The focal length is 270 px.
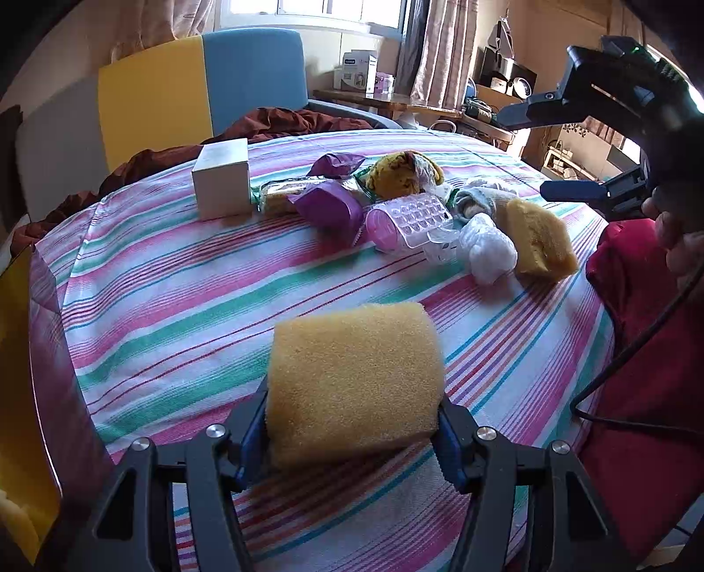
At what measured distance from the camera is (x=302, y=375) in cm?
8.8

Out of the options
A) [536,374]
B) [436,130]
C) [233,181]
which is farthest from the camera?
[436,130]

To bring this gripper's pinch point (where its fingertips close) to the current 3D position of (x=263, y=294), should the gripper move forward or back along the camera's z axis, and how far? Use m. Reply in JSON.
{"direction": "forward", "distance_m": 0.029}

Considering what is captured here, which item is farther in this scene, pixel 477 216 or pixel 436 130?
pixel 436 130

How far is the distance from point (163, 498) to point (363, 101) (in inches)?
44.87

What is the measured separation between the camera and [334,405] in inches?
3.34

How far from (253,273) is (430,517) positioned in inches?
6.81

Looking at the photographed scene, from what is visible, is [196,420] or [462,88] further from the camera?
[462,88]

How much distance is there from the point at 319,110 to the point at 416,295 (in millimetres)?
937

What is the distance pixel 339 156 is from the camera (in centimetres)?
24.2

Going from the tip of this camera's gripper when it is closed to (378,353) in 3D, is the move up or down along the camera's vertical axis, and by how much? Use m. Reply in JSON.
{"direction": "up", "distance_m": 0.018}

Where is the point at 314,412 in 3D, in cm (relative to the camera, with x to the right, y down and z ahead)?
(-1.2, 3.5, 8.3)

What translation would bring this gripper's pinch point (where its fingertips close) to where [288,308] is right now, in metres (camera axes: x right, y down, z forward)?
(-0.035, -0.034, 0.022)

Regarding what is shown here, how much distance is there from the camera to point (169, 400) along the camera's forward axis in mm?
106

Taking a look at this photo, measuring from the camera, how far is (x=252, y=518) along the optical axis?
3.11 inches

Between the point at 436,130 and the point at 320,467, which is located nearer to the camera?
the point at 320,467

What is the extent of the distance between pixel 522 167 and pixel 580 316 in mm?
517

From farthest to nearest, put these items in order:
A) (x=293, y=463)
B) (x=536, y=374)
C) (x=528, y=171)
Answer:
(x=528, y=171)
(x=536, y=374)
(x=293, y=463)

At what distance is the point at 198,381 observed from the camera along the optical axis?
0.380ft

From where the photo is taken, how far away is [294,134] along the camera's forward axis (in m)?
0.543

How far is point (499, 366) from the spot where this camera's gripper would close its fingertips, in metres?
0.087

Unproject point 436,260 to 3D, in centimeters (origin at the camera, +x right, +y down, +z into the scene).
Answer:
(6.3, -3.4, 18.7)

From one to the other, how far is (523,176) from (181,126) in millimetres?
956

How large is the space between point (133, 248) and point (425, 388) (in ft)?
0.828

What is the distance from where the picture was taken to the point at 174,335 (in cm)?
13.2

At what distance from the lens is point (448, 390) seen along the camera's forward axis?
0.127m

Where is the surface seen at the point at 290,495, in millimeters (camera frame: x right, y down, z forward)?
(-24, 77, 88)
